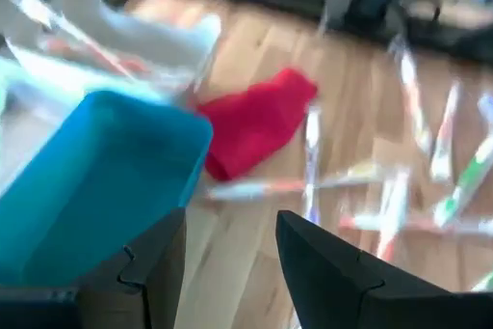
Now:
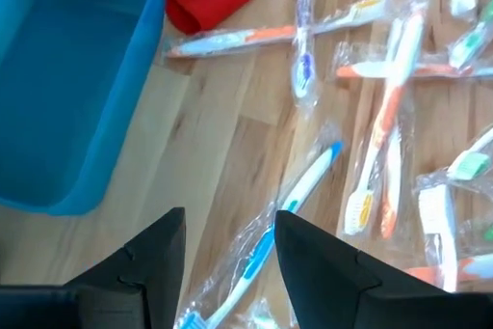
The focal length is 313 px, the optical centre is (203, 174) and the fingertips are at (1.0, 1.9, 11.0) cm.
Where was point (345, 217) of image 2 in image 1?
out of view
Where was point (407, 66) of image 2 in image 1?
[398, 219]
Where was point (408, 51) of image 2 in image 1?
[398, 207]
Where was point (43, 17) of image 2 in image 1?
[113, 158]
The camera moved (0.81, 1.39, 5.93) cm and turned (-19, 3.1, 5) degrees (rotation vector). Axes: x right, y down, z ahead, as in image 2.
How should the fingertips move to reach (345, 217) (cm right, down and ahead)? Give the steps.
Match in image 1: out of view, so can't triangulate
Depth by eye ≈ 21.6 cm
Right of the camera = (x - centre x) · depth / focal length = (345 - 203) · 21.6 / 313 = 9.8 cm
Down from the camera = (y - centre y) · depth / focal length = (217 - 174) · 21.6 / 313 = 3.0 cm
Offset = (right, down, depth) - fingertips = (9.8, 3.0, 21.6) - (1.0, 1.9, 11.0) = (8.8, 1.1, 10.6) cm
Between the fingers? no
